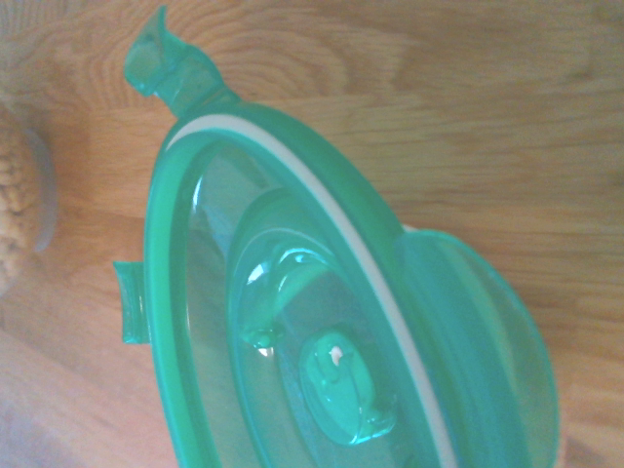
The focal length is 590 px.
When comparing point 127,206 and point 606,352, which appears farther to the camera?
point 127,206

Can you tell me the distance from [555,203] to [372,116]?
0.057m

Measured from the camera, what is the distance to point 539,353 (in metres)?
0.147

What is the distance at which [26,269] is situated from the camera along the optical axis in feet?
1.217

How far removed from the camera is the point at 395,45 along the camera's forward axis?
0.163m

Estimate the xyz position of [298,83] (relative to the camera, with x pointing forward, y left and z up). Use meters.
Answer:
(0.190, 0.005, 0.047)

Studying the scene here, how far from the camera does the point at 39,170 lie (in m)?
0.318

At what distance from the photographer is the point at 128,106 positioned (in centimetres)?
26.8

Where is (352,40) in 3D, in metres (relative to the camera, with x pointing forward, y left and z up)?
(0.173, -0.011, 0.055)

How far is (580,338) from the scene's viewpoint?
0.143 metres

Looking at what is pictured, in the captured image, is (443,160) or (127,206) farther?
(127,206)

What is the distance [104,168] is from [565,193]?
22.1 cm

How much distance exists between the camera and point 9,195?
0.951 feet

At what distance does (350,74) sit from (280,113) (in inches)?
0.97

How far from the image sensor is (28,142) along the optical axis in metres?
0.319

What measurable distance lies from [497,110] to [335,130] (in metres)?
0.052

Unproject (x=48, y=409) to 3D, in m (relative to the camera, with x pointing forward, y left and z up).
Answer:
(0.370, 0.164, -0.112)

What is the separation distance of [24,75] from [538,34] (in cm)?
30.6

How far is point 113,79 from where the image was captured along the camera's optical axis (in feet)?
0.899

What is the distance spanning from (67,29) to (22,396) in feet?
0.800

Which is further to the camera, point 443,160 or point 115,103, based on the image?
point 115,103
